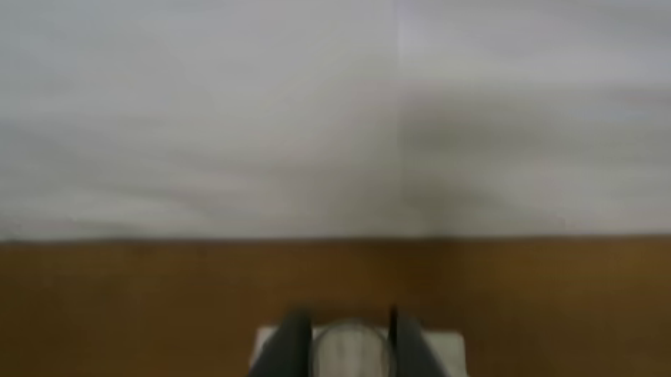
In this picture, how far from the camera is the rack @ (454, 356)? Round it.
Close to 0.36 m.
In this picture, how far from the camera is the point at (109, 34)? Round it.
Close to 0.36 m.
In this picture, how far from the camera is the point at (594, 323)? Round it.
Close to 0.44 m.
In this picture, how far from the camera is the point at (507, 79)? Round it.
Close to 0.37 m.
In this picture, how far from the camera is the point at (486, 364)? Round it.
Close to 0.44 m.
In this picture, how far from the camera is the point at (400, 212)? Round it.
Close to 0.54 m.
